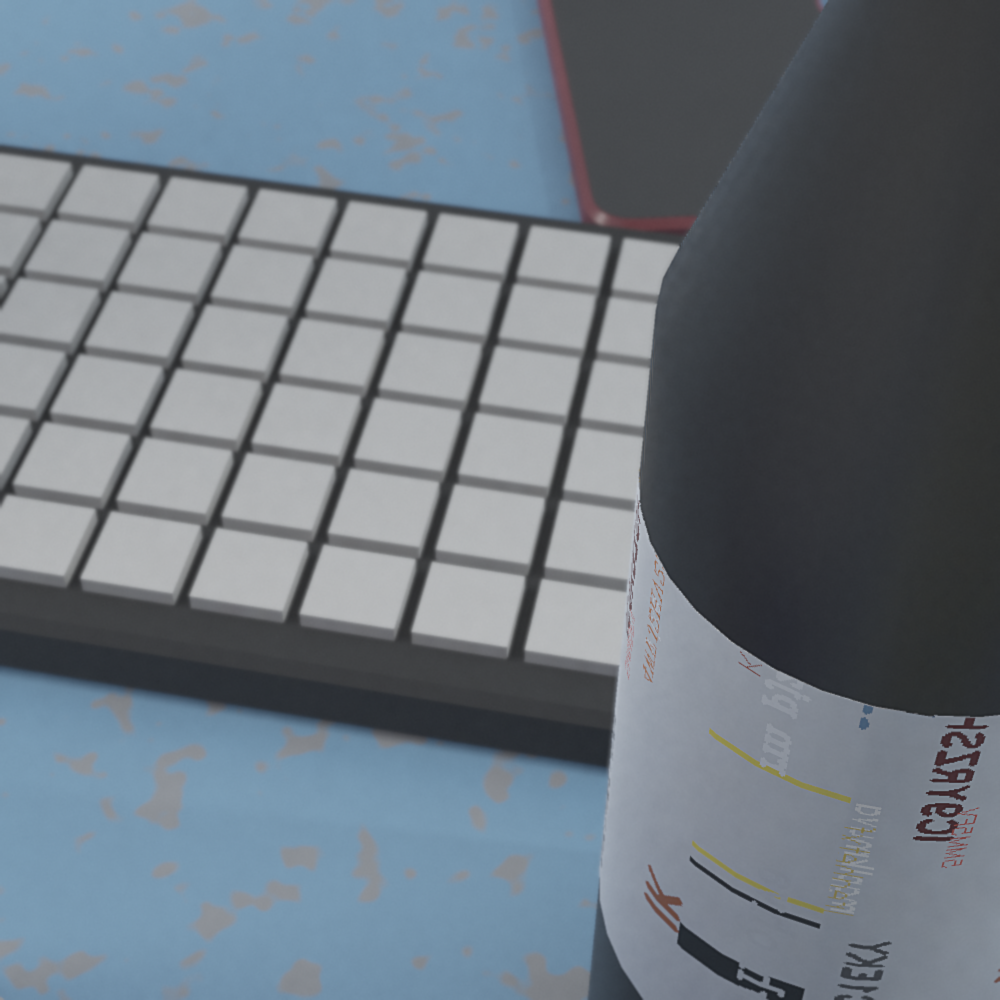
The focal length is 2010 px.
Looking through the camera, the spot at (494,420) is about 36.7 cm away.
The vector from the spot at (8,950) to the spot at (494,420) has a length of 12.7 cm.
From the camera's viewpoint, the closer of the spot at (8,950) and the spot at (799,191) is the spot at (799,191).
The range from the camera to the spot at (782,263) is 17.9 cm.
